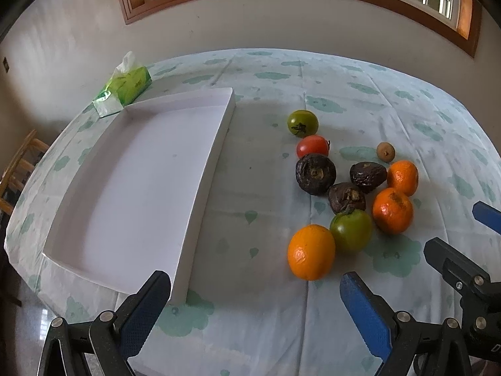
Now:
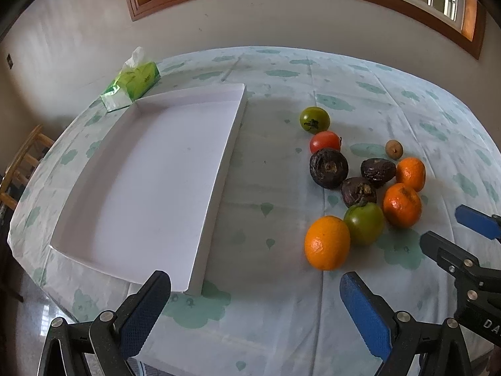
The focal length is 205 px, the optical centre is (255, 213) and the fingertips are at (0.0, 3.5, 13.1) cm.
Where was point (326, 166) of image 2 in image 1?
[312, 172]
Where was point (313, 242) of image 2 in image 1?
[295, 253]
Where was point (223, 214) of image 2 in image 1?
[207, 222]
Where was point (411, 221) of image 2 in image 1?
[401, 227]
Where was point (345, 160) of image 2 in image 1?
[332, 165]
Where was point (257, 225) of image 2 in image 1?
[241, 234]
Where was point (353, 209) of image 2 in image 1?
[339, 217]
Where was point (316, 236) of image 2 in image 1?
[299, 246]
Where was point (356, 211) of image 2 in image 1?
[342, 219]
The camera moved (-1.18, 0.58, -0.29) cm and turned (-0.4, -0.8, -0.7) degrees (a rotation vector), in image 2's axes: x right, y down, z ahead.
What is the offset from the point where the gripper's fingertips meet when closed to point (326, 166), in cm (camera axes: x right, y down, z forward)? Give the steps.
Same point in image 1: (312, 172)
Lens distortion: too large to triangulate
Depth by eye ≈ 18.0 cm
Right of the camera ≈ 6.7 cm
Down from the camera ≈ -4.4 cm
Offset = (right, down, depth) - fingertips = (6.7, -4.4, 18.0) - (0.0, 3.5, 13.1) = (6.7, -7.9, 4.9) cm
Would the fingertips close on that exact spot? no
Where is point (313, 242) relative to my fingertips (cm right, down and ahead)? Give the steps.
Same point in image 1: (295, 253)
Lens distortion: small
With the camera's turn undone = (295, 253) rotated by (0.4, 0.8, 0.7) degrees = (297, 252)
Disparity in x = 297 - 313 = -16 px
Pixels from centre = 297 - 255 = 42 px
Depth = (focal length · move right - pixels from centre · move ahead) / disparity = (205 · (-1.18) - 42 · (-0.29)) / (-16) = (-241.9 - (-12.18)) / (-16) = -229.72 / (-16) = 14.4 cm
Right of the camera ≈ 4.3 cm
Down from the camera ≈ 2.2 cm
Offset = (right, down, depth) - fingertips = (4.3, 2.2, 14.4) - (0.0, 3.5, 13.1) = (4.3, -1.3, 1.3) cm
Would the fingertips close on that exact spot? no
